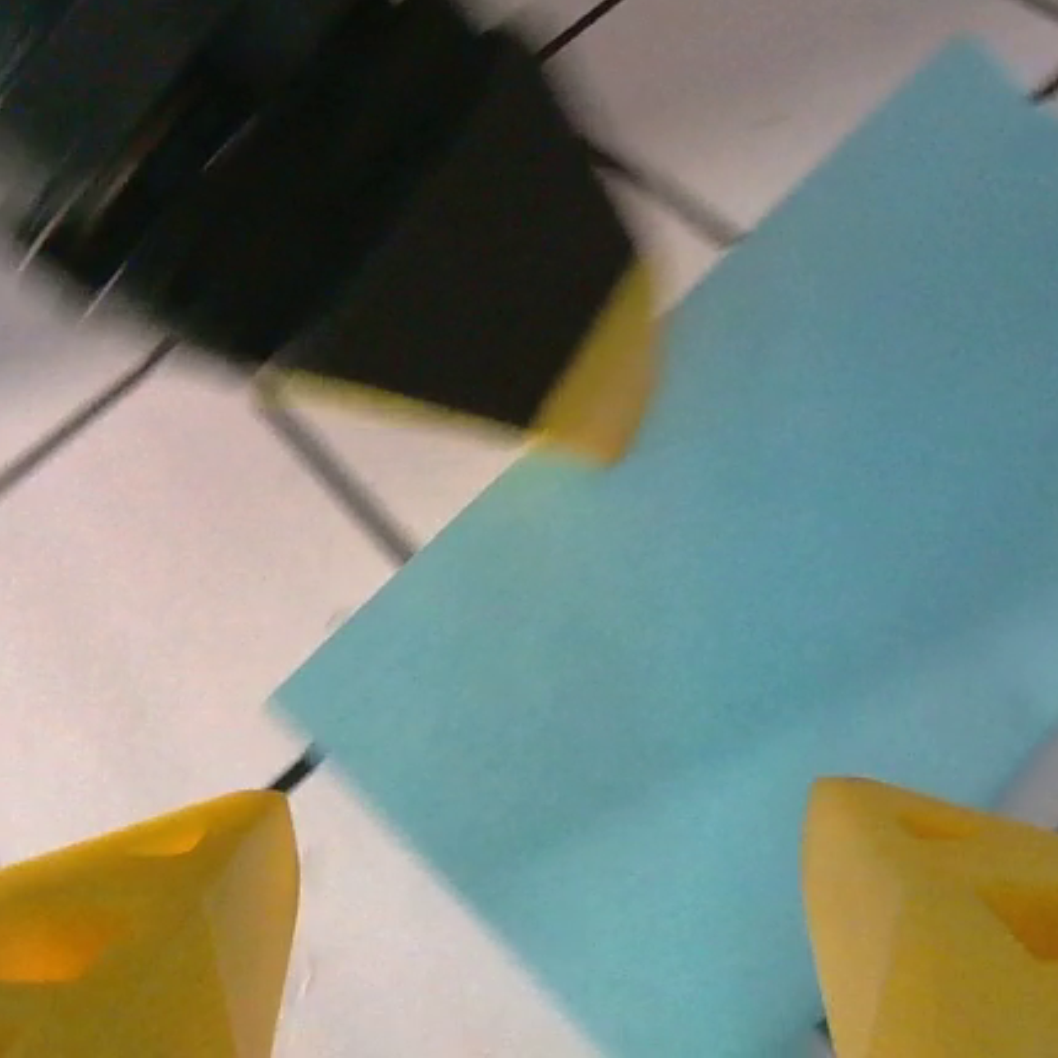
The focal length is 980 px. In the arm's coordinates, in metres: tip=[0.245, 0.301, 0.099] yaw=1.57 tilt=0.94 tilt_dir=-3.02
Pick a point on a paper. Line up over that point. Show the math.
Paper: pixel (982, 382)
Where the gripper would land: (625, 892)
Error right in the picture: about 0.077 m
Error up in the picture: about 0.092 m
Picture right, in the arm's axes = (cos(yaw), sin(yaw)) = (cos(1.57), sin(1.57)) = (0.001, 1.000)
Picture up, in the arm's axes = (-sin(yaw), cos(yaw)) = (-1.000, 0.001)
Move = error right * picture right + error up * picture up = 0.077 * (0.001, 1.000) + 0.092 * (-1.000, 0.001) = (-0.092, 0.077) m
New position = tip + move = (0.245, 0.301) + (-0.092, 0.077) = (0.153, 0.378) m
Distance to move = sqrt((-0.092)^2 + 0.077^2) = 0.120 m
Lined up already (within 0.02 m)? 0.120 >= 0.02, so no
